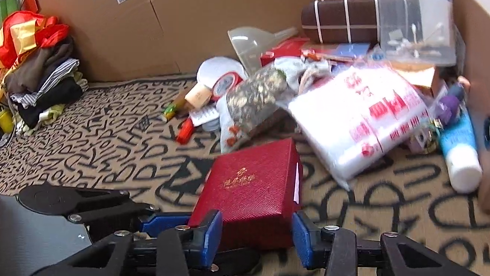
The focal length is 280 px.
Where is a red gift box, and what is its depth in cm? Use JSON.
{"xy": [254, 185], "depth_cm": 17.5}
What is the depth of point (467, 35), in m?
0.21
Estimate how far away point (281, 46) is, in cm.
38.1
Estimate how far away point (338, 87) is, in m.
0.23
